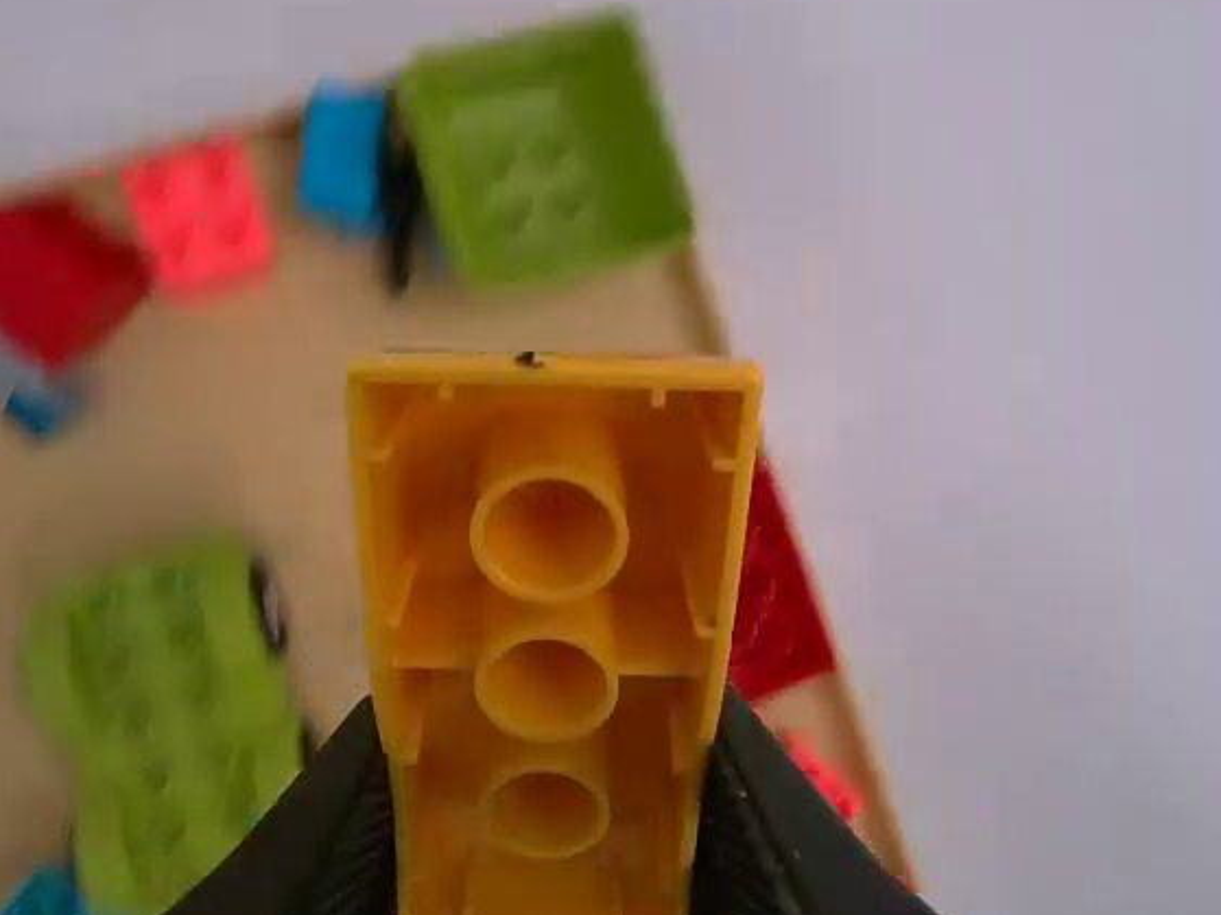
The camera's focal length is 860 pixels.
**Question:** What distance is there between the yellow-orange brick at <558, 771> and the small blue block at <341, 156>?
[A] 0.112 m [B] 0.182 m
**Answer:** B

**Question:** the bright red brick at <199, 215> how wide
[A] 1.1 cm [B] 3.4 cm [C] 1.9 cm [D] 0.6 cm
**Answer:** B

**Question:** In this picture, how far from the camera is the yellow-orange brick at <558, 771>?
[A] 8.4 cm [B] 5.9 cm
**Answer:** A

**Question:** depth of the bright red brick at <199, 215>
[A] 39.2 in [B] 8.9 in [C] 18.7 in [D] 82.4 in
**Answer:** B

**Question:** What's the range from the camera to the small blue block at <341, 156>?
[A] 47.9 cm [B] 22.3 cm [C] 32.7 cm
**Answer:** B

